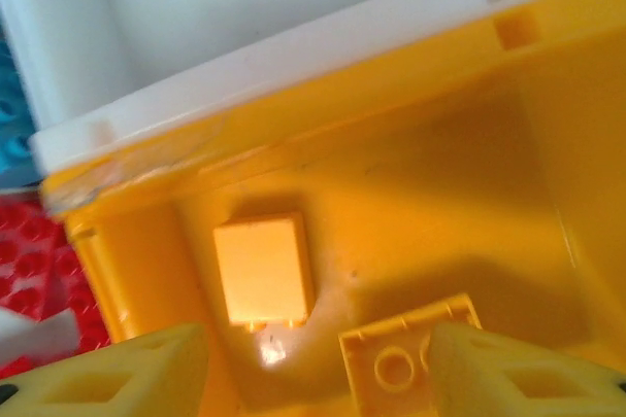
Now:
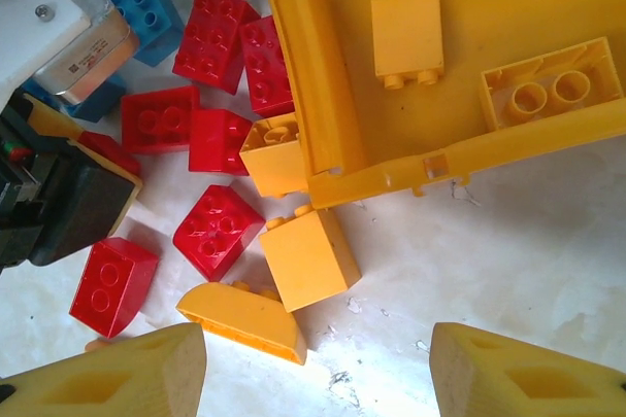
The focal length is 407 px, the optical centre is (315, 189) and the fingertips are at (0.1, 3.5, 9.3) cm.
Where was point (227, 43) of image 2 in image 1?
[42, 273]
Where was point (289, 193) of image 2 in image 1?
out of view
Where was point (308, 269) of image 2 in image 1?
out of view
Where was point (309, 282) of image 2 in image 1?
out of view
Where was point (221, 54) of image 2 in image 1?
[37, 285]
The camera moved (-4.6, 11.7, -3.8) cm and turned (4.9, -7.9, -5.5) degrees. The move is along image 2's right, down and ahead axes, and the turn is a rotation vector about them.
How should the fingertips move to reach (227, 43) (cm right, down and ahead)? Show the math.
Match in image 1: (42, 273)
Lens distortion: small
With the camera's turn undone = (42, 273) rotated by (-4.9, 7.9, 5.5) degrees = (105, 279)
Shift in y = 279 - 43 = 236 px
Pixels from centre = 279 - 189 = 90 px
Depth = (focal length * move down - pixels from centre * move ahead) / shift = (407 * 11.7 - 90 * (-3.8)) / 236 = (4761.9 - (-342)) / 236 = 5103.9 / 236 = 21.6 cm
Right of the camera = (x - centre x) * depth / focal length = (227 - 315) * 21.6 / 407 = -4.7 cm
Down from the camera = (y - centre y) * depth / focal length = (43 - 189) * 21.6 / 407 = -7.7 cm
From the fingertips = (right, down, depth) - fingertips = (-4.7, -7.7, 21.6) - (0.1, 3.5, 9.3) = (-4.8, -11.2, 12.3) cm
Between the fingers? no
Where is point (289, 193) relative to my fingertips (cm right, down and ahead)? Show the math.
Match in image 1: out of view, so can't triangulate
Depth: about 21.1 cm
Right of the camera = (x - centre x) * depth / focal length = (289 - 315) * 21.1 / 407 = -1.3 cm
Down from the camera = (y - centre y) * depth / focal length = (193 - 189) * 21.1 / 407 = 0.2 cm
From the fingertips = (right, down, depth) - fingertips = (-1.3, 0.2, 21.1) - (0.1, 3.5, 9.3) = (-1.4, -3.3, 11.8) cm
Between the fingers? no
